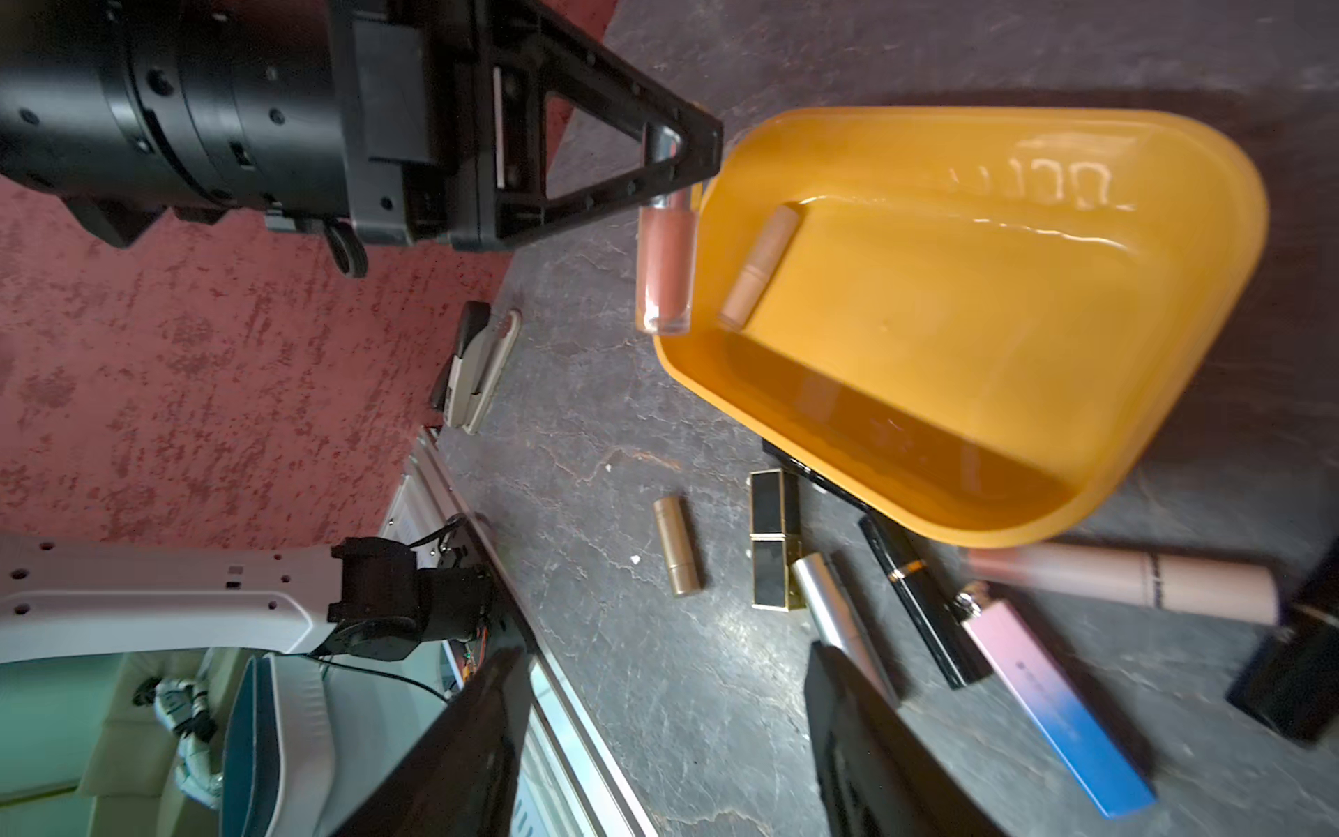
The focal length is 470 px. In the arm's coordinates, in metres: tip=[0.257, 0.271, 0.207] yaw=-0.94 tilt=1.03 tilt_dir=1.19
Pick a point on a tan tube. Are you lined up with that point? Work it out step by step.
Tan tube: at (1151, 579)
Going straight down, the gripper lands at: (914, 631)
Error right in the picture ≈ 0.086 m
Error up in the picture ≈ 0.020 m
Picture right, in the arm's axes = (cos(yaw), sin(yaw)) = (cos(-0.94), sin(-0.94)) = (0.590, -0.808)
Picture up, in the arm's axes = (-sin(yaw), cos(yaw)) = (0.808, 0.590)
Move = error right × picture right + error up × picture up = 0.086 × (0.590, -0.808) + 0.020 × (0.808, 0.590) = (0.067, -0.058) m
New position = tip + move = (0.257, 0.271) + (0.067, -0.058) = (0.324, 0.213) m
Length of the move = √(0.067² + (-0.058)²) = 0.089 m
Lined up (within 0.02 m)? 0.089 ≥ 0.02, so no
